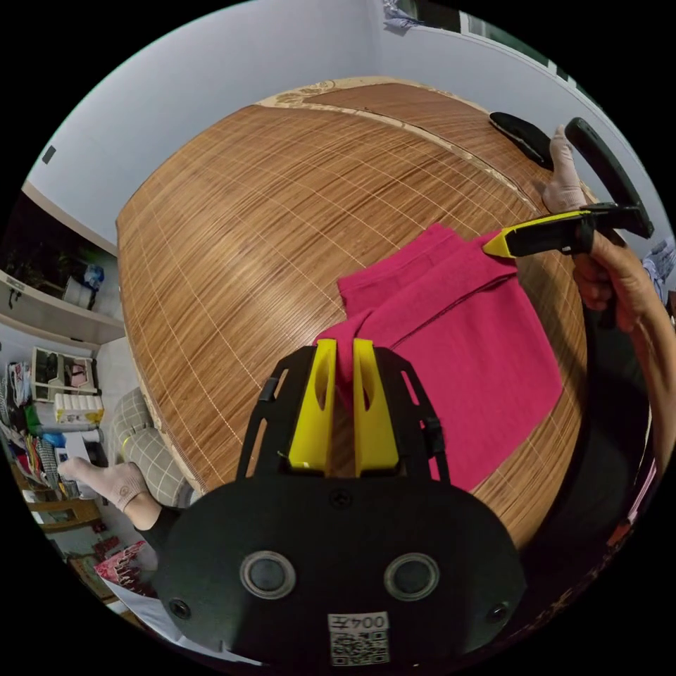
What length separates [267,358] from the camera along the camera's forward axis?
0.268 m

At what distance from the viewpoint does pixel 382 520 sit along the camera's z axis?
41mm

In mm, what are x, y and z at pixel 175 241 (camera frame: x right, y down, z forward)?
(-388, -242, 332)

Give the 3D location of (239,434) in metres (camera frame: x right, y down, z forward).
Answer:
(-0.148, 0.131, 0.251)

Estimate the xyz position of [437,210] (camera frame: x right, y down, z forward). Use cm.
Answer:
(17.5, -24.0, 28.4)

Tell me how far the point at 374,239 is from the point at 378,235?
0.010 metres

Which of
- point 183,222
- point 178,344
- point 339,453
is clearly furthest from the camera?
point 183,222

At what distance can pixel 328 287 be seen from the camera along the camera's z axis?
27.8cm

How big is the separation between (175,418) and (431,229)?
1.770 feet

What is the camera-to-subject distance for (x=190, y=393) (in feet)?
0.877

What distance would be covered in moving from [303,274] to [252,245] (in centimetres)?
12.1

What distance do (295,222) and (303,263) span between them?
0.091m

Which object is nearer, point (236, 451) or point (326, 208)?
point (236, 451)

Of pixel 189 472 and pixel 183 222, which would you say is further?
pixel 183 222

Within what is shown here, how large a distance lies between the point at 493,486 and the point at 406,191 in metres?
0.521

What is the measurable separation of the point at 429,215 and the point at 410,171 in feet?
0.448

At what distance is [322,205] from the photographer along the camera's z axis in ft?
0.997

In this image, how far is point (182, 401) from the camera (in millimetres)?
266

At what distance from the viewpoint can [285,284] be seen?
28.5 cm

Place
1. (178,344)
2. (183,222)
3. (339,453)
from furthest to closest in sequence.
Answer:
(183,222) > (178,344) > (339,453)

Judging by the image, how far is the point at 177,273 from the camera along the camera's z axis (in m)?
0.313

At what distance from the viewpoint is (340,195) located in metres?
0.305

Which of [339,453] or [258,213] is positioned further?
[258,213]
